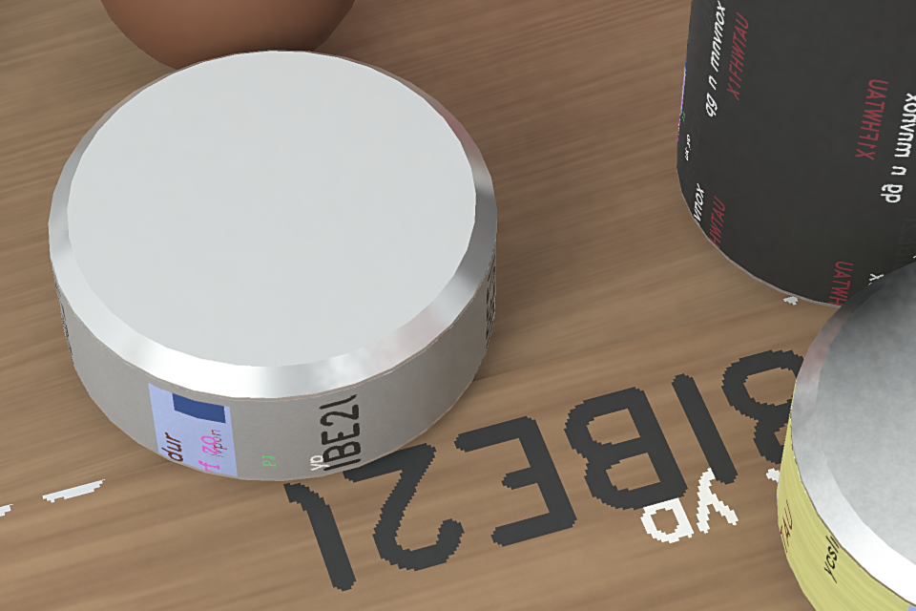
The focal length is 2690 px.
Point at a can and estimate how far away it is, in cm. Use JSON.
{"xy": [276, 263], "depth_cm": 49.7}
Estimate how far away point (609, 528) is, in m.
0.504
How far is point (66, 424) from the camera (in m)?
0.519
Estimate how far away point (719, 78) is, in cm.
50.5
